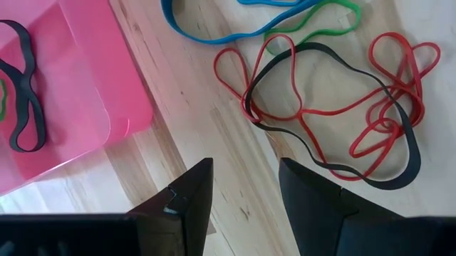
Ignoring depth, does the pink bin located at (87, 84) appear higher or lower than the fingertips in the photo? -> Higher.
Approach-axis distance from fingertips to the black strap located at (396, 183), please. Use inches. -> 2.1 inches.
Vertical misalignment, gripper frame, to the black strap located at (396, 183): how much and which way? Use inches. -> 1.7 inches down.
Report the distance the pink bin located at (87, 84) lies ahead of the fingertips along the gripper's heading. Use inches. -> 6.2 inches.
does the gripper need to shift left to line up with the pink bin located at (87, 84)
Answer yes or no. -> Yes.
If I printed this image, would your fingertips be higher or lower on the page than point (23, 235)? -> Higher.
